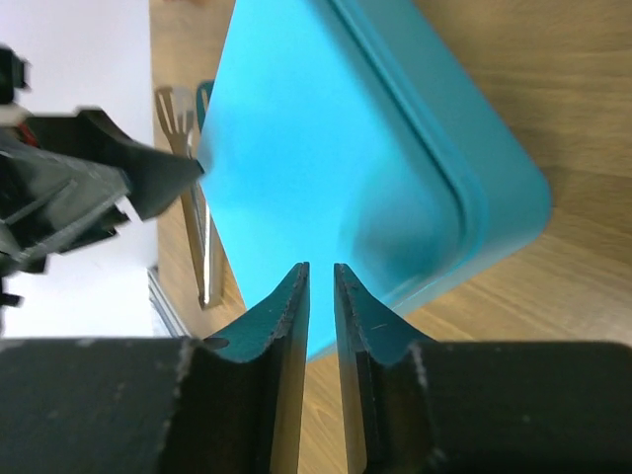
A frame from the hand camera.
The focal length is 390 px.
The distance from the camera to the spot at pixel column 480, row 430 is 25 millimeters.
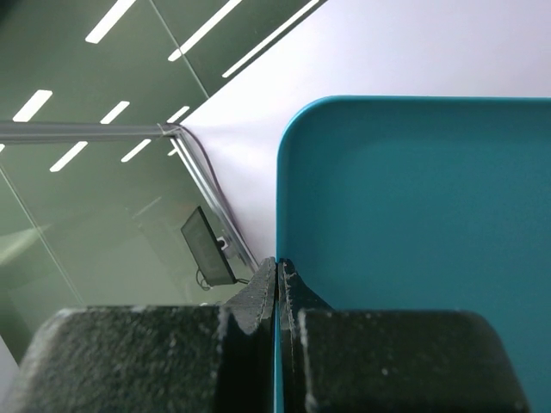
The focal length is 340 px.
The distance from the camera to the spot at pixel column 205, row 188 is 880 millimeters.
